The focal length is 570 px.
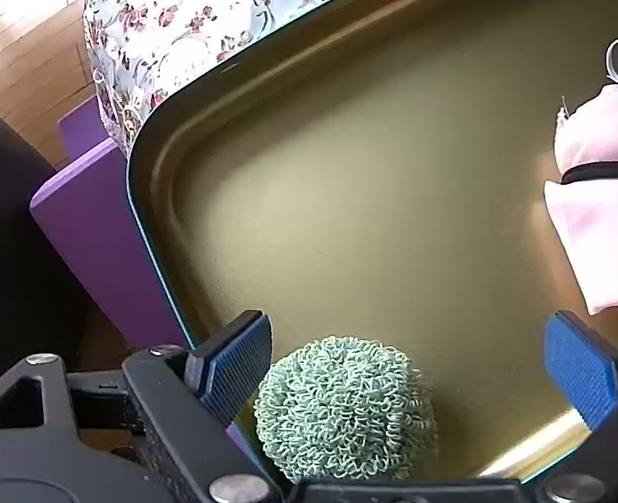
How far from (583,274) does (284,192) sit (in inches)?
4.93

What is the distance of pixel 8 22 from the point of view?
824 millimetres

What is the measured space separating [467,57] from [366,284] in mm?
110

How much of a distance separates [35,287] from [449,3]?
1.381 feet

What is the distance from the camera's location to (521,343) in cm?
20.9

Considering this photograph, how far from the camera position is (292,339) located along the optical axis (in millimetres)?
227

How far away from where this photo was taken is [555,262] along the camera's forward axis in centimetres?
21.2

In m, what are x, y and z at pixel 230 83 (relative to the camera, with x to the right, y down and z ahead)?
(-0.035, -0.071, 0.240)

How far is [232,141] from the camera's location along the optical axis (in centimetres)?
25.0

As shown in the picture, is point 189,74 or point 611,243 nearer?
point 611,243

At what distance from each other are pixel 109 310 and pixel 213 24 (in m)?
0.33

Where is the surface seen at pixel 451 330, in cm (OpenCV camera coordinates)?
(5.4, 3.1, 21.6)

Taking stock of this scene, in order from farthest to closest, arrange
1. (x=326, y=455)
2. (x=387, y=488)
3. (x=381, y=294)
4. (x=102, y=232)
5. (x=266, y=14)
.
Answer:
(x=102, y=232), (x=266, y=14), (x=381, y=294), (x=326, y=455), (x=387, y=488)

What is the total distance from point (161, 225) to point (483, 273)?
134mm

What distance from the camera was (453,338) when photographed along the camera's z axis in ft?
0.70

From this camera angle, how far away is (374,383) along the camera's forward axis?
0.585 ft

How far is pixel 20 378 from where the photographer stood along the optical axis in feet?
0.30

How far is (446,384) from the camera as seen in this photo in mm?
211

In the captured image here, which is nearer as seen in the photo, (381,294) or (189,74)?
(381,294)

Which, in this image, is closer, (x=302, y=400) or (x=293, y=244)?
(x=302, y=400)

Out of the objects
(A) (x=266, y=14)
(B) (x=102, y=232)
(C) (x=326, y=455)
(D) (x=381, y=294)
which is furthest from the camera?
(B) (x=102, y=232)

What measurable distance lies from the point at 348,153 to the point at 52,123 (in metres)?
0.64

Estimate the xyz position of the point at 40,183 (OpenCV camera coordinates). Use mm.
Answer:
(-272, -60, 527)
